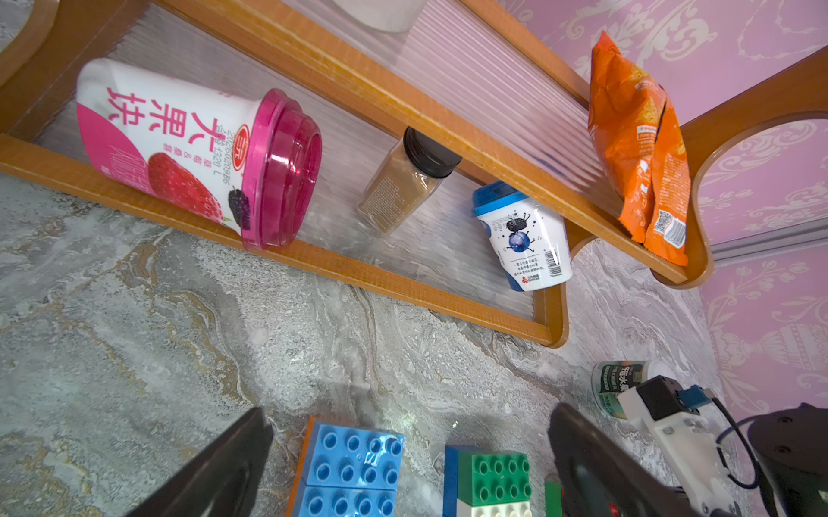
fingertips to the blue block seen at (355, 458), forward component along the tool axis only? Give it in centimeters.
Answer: About 5.3 centimeters, forward only.
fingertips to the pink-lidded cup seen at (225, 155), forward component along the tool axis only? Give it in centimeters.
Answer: About 10.3 centimeters, forward only.
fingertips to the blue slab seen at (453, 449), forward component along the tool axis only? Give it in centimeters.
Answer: About 9.5 centimeters, forward only.
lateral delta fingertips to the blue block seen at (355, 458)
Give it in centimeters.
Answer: Something like 3.7 centimeters left.
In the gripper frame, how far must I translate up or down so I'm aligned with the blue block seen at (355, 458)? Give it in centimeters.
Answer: Shift 11.4 centimeters down.
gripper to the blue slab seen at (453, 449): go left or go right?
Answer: I'd say right.
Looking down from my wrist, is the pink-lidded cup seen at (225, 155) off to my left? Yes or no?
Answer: yes
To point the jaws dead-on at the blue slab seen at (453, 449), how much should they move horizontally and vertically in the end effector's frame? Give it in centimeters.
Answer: It's 3.7 centimeters right and 17.5 centimeters down.
